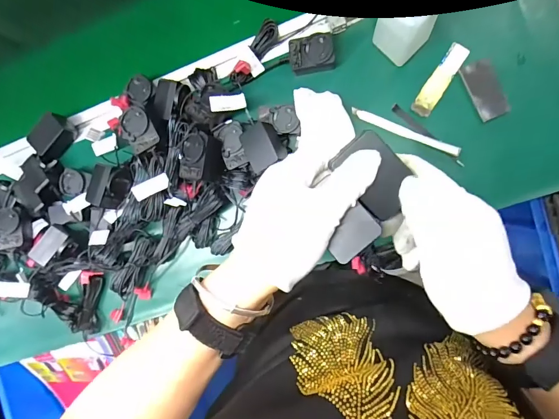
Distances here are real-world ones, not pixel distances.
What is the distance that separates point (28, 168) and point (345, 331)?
0.546 metres

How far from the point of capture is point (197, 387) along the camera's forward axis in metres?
0.281

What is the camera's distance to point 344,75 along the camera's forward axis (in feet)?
1.651

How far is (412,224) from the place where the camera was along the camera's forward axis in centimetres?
25.3

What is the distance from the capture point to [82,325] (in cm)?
57.6

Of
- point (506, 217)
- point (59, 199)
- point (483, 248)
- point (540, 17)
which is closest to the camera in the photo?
point (483, 248)

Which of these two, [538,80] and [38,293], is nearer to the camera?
[538,80]

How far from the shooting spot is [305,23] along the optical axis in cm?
51.1

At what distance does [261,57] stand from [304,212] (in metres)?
0.331

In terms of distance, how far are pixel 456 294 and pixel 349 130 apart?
0.924ft

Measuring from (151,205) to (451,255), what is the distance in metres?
0.404

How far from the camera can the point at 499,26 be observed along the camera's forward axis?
455 mm

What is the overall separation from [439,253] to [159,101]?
420mm

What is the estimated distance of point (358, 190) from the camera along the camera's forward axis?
0.825 feet

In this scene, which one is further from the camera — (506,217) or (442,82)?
(506,217)

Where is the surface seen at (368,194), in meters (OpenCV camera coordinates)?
(0.064, -0.011, 0.266)

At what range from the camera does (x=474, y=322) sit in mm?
240

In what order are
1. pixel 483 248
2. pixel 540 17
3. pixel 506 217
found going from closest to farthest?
pixel 483 248, pixel 540 17, pixel 506 217

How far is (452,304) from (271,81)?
39.9 cm

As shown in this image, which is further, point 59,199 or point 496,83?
point 59,199

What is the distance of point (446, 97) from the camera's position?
0.473m

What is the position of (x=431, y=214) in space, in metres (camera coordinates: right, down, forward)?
(0.103, 0.004, 0.252)

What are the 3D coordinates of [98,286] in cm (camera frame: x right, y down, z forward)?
(-27.7, 11.8, 57.2)
